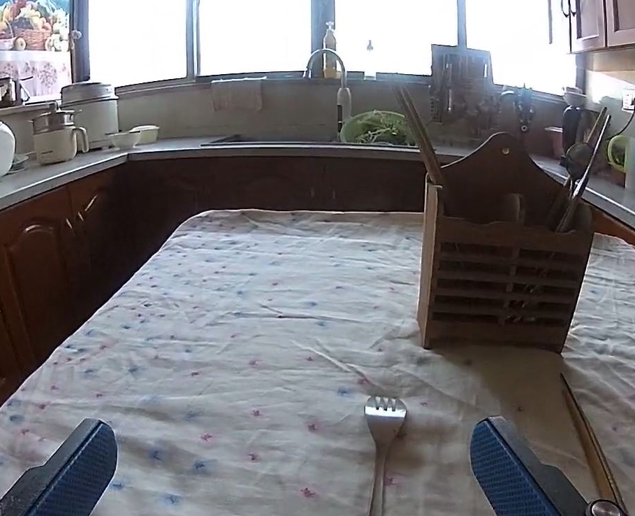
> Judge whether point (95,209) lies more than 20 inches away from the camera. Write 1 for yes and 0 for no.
1
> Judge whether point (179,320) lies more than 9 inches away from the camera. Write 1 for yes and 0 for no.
1
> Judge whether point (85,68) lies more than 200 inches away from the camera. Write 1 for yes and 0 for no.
0
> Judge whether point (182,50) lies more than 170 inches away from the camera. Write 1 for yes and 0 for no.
0
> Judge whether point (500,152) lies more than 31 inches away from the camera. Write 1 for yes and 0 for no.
0
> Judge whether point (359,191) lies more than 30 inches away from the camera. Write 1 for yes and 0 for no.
1
